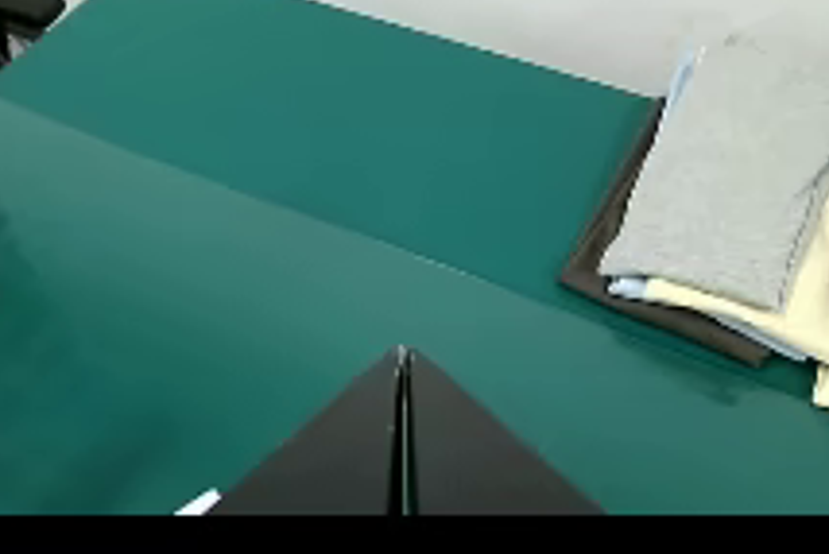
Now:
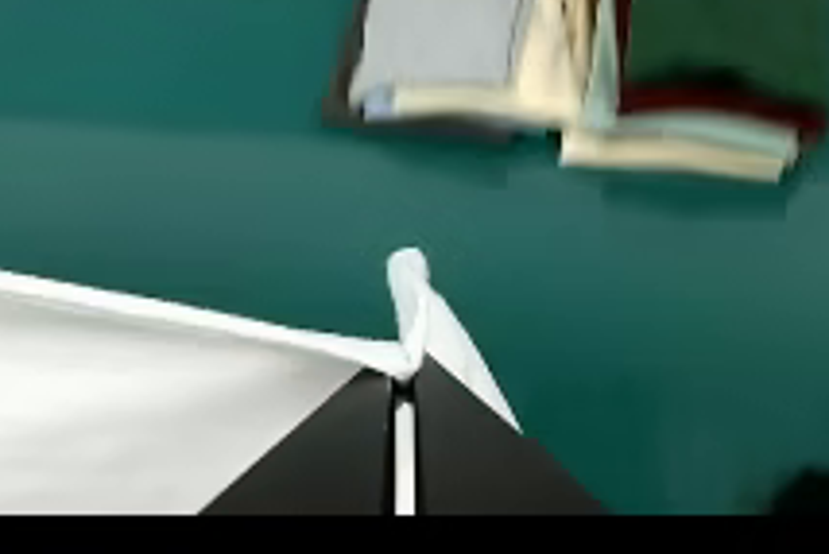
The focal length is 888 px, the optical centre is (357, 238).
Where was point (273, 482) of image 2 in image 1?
on the gripper
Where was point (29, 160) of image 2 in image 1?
[269, 234]
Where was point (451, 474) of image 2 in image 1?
on the gripper
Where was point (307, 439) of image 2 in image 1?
on the gripper
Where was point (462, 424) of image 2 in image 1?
on the gripper
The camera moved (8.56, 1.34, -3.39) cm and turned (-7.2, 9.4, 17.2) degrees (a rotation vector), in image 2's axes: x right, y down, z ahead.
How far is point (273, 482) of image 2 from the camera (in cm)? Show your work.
In image 1: it moves with the camera, so can't triangulate
Estimated depth ≈ 11.3 cm
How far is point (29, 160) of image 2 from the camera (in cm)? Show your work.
In image 1: (269, 234)
Lens distortion: small
Corrected for the turn = (269, 234) rotated by (7.2, -9.4, -17.2) degrees = (105, 171)
Shift in x = 105 − 29 = 76 px
Pixels from centre = 105 − 357 = -252 px
Depth = (focal length × move right − pixels from centre × move ahead) / shift = (888 × 8.56 − (-252) × (-3.39)) / 76 = (7601.28 − 854.28) / 76 = 6747 / 76 = 88.8 cm
